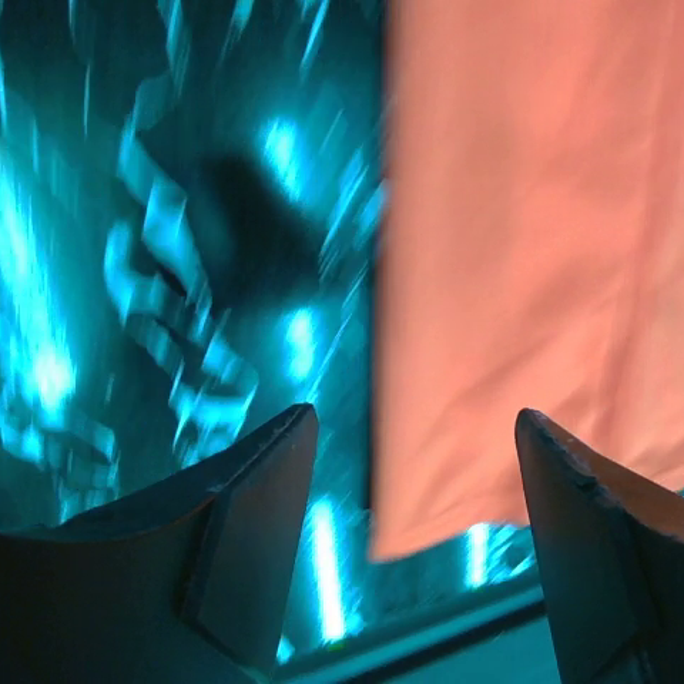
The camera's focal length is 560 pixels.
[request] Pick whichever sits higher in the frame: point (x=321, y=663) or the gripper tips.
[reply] The gripper tips.
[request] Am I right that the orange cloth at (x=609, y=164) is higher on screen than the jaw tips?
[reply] Yes.
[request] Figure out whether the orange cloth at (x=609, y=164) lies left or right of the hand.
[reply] Right.
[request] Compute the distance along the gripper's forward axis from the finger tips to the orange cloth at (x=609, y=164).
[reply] ~11.5cm.
